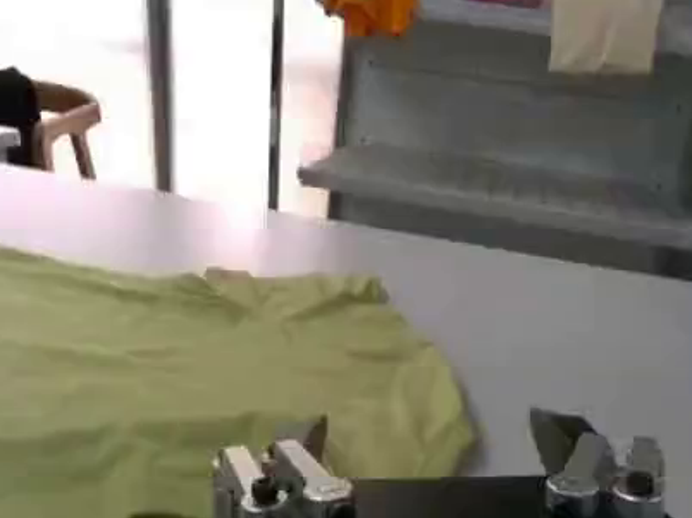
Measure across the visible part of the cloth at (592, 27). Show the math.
True span ≈ 18.7 cm
Opposite edges: (554, 26), (657, 29)
Apparent span = √((657 - 554)² + (29 - 26)²) = 103 px
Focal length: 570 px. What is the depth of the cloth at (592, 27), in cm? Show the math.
Distance from the camera = focal length × true span / apparent span = 570 × 18.7 / 103 = 103.5 cm
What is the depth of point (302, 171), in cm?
123.2
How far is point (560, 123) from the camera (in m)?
1.46
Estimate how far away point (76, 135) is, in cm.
156.1
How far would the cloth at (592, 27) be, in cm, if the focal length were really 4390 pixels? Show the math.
Distance from the camera = focal length × true span / apparent span = 4390 × 18.7 / 103 = 797.0 cm
